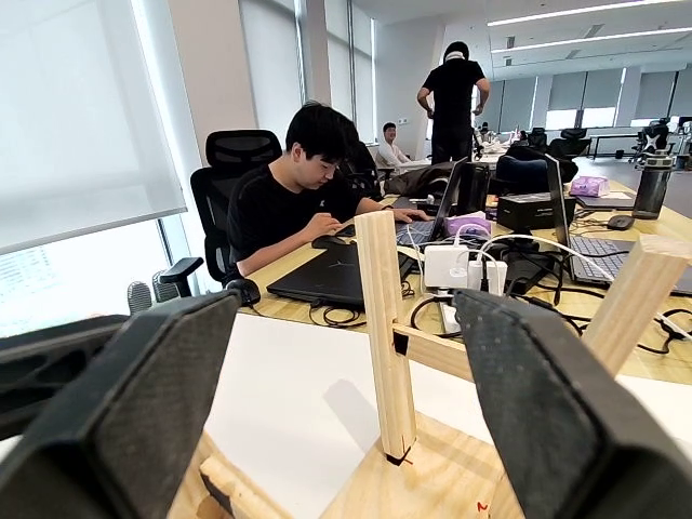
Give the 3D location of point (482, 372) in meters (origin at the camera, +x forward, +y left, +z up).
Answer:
(0.082, -0.034, -0.023)

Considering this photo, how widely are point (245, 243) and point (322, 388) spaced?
65.7cm

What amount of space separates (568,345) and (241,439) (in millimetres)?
335

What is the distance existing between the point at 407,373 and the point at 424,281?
33.7 centimetres

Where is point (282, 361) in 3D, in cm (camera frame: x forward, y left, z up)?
(43.0, 8.2, -10.9)

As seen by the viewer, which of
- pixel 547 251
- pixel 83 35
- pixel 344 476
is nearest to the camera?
pixel 344 476

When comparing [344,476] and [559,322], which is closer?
[559,322]

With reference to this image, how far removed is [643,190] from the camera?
2.950 feet

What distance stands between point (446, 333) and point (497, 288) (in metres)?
0.113

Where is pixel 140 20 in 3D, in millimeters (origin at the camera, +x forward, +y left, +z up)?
(1340, 846, 1067)

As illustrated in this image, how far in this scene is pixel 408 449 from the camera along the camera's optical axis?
0.887ft

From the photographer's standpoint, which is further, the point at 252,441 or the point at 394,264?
the point at 252,441

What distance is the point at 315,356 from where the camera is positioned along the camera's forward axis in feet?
1.426

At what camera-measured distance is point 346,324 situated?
19.75 inches

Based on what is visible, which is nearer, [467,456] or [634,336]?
[634,336]

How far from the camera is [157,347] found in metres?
0.064

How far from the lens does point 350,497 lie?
242 millimetres

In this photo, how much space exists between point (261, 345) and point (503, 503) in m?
0.335

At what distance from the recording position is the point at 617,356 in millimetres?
180

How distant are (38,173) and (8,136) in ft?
0.471

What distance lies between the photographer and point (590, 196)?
43.24 inches

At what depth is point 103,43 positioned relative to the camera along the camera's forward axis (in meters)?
1.352

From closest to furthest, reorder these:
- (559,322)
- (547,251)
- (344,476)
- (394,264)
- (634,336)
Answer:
(559,322) < (634,336) < (394,264) < (344,476) < (547,251)
